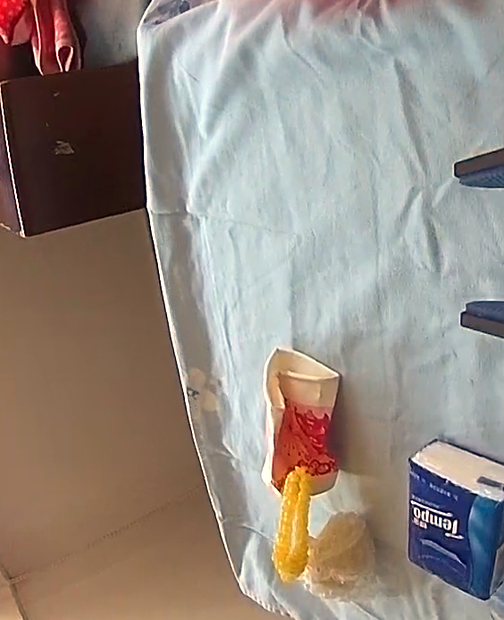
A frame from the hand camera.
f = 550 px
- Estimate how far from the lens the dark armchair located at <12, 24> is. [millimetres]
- Looking through the camera, the dark armchair located at <12, 24> is about 753 mm away.
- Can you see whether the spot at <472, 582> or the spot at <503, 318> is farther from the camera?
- Between the spot at <503, 318> and the spot at <472, 582>, the one that lies farther from the camera is the spot at <472, 582>.
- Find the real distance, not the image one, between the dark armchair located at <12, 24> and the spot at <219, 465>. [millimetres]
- Going straight from the dark armchair located at <12, 24> to the spot at <219, 465> covers 749 mm.
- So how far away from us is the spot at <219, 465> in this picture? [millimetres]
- The spot at <219, 465> appears at a camera distance of 474 mm.
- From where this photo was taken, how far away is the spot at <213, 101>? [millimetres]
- From where the picture was taken, the spot at <213, 101> is about 307 mm away.
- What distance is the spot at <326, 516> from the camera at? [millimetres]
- The image puts the spot at <326, 516> at a depth of 376 mm.
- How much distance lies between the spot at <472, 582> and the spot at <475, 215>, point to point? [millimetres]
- The real-world distance between the spot at <472, 582> and the spot at <475, 215> is approximately 178 mm.
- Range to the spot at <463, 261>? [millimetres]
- The estimated depth of the spot at <463, 261> from the camera is 211 mm.
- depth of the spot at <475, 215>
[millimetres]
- From the lens, the spot at <475, 215> is about 198 mm away.
